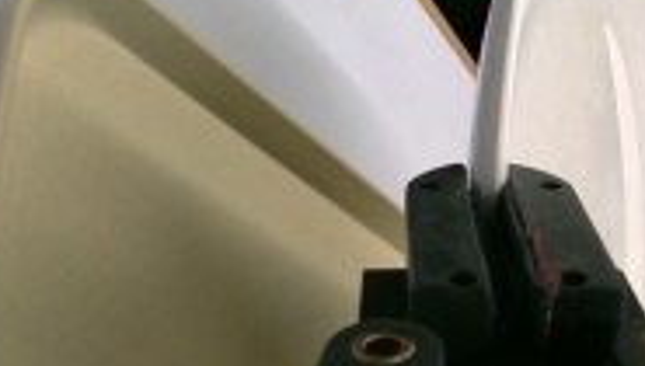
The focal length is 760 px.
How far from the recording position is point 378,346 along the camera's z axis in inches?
2.98

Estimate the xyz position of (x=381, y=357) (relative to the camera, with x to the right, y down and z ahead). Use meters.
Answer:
(0.006, 0.017, 0.074)

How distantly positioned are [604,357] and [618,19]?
18.3 centimetres

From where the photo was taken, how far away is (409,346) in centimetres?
7.4

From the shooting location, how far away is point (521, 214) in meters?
0.10

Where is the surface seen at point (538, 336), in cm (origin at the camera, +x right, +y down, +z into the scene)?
(2.4, 1.7, 8.0)

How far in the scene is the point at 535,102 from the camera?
19.1cm

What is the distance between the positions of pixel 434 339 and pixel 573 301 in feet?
0.05

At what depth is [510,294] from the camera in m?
0.09

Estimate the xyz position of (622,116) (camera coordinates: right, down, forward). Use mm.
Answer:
(99, -22, 240)

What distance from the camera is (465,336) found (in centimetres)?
8.2

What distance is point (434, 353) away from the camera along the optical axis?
72 mm

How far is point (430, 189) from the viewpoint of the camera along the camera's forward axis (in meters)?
0.12

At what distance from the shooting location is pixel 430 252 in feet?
0.30
